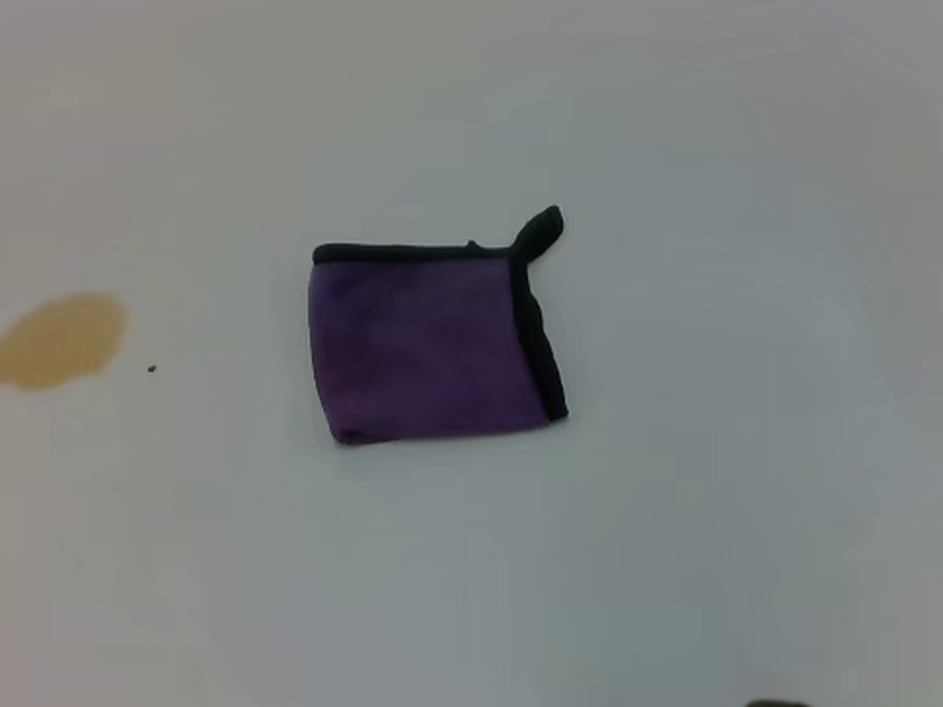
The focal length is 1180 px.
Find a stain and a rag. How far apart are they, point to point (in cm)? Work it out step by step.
Stain: pixel (53, 343), depth ≈ 59.2 cm
Rag: pixel (433, 347), depth ≈ 58.0 cm
Difference in the image plane ≈ 18.9 cm
Depth difference = 59.2 - 58.0 = 1.2 cm
Total distance = √(difference in the image plane² + depth difference²) = √(18.9² + 1.2²) = 18.9 cm
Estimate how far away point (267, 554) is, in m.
0.530
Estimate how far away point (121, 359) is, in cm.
58.7
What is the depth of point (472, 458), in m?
0.555
